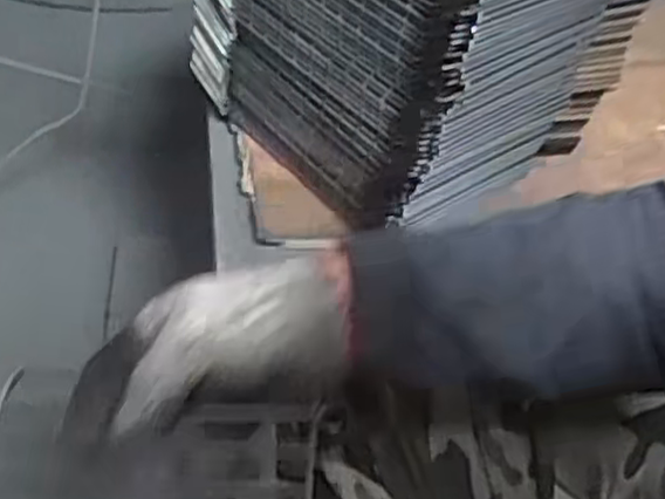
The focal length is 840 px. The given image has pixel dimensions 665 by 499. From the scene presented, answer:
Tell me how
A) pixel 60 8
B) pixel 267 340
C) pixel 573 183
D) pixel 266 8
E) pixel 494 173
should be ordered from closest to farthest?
pixel 267 340, pixel 266 8, pixel 494 173, pixel 573 183, pixel 60 8

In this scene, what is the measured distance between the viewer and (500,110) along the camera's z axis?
66.0 cm

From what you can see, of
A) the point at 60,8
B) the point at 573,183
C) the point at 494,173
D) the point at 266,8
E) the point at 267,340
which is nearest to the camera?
the point at 267,340

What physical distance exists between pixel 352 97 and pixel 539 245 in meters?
0.23

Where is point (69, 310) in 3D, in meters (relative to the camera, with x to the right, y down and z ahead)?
(-0.447, 0.106, 1.391)

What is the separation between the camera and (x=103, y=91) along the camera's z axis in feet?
3.89

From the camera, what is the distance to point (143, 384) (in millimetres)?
426

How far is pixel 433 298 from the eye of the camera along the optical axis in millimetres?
446

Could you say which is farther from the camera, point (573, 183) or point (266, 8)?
point (573, 183)

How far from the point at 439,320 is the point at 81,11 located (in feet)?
4.68

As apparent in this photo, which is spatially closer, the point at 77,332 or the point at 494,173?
the point at 494,173

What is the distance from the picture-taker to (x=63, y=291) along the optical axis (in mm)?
1379

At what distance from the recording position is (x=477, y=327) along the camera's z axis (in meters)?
0.45

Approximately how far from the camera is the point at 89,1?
162.5 cm

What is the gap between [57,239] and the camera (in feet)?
4.36

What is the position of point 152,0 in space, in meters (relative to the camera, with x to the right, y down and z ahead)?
(-0.373, -0.519, 1.678)

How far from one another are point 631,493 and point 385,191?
0.26m

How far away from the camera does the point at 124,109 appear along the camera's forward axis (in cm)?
123.4

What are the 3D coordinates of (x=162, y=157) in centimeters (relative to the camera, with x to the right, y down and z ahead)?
(-28.1, -15.2, 135.4)

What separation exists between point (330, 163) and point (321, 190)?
37 mm

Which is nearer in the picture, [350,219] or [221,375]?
[221,375]

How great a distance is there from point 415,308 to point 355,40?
0.26 metres

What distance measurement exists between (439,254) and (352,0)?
23.7 centimetres
